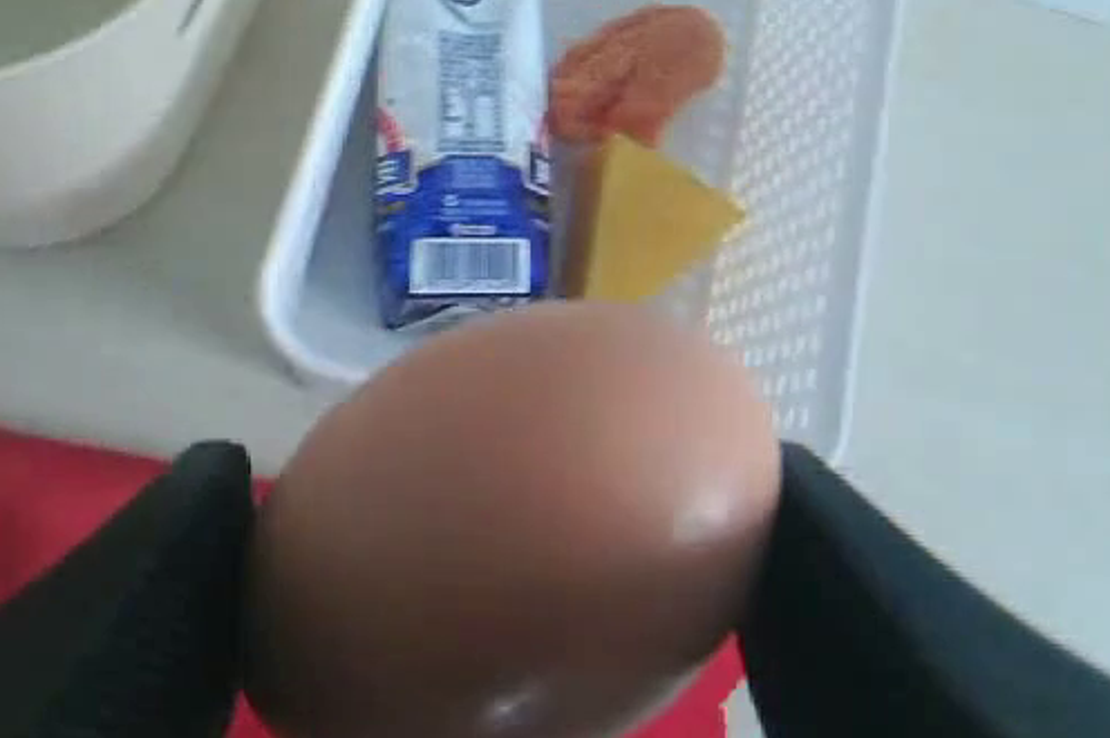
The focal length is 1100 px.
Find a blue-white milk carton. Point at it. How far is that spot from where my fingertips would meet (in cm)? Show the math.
Where the fingertips would meet: pixel (505, 524), depth ≈ 12.0 cm
Blue-white milk carton: pixel (462, 150), depth ≈ 30.9 cm
Forward = object depth - fingertip depth = 30.9 - 12.0 = 18.9 cm
Right of the fingertips ≈ -1.0 cm
Down from the fingertips ≈ -5.2 cm
Total distance = √(forward² + right² + down²) = √(18.9² + (-1.0)² + (-5.2)²) = 19.6 cm
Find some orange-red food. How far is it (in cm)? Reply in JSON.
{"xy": [634, 68], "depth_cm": 35.6}
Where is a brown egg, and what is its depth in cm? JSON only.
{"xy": [515, 540], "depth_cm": 9.1}
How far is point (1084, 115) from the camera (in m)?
0.426
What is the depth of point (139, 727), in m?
0.086
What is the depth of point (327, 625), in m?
0.095
